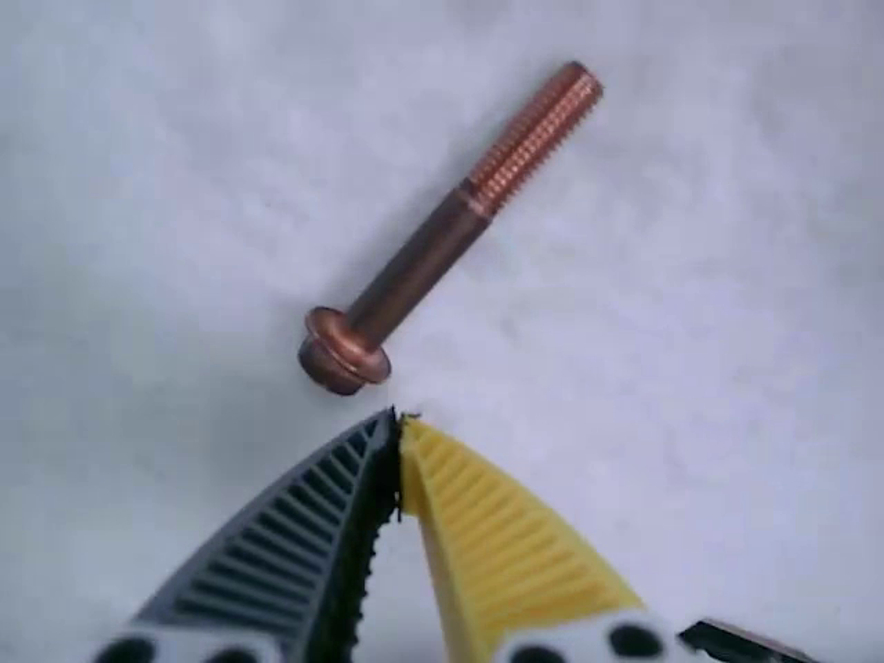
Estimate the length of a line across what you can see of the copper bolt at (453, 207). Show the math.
Real size: about 7.7 cm
Edges: (319, 383), (561, 67)
Size in pixels = sqrt((561 - 319)^2 + (383 - 67)^2) = 398 px
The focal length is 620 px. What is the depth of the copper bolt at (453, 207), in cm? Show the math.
Depth = focal length * real size / size in pixels = 620 * 7.7 / 398 = 12.0 cm
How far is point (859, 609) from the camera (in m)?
0.176
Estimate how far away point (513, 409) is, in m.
0.145
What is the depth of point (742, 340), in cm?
13.9
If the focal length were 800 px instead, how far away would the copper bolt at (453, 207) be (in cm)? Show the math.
Depth = focal length * real size / size in pixels = 800 * 7.7 / 398 = 15.5 cm
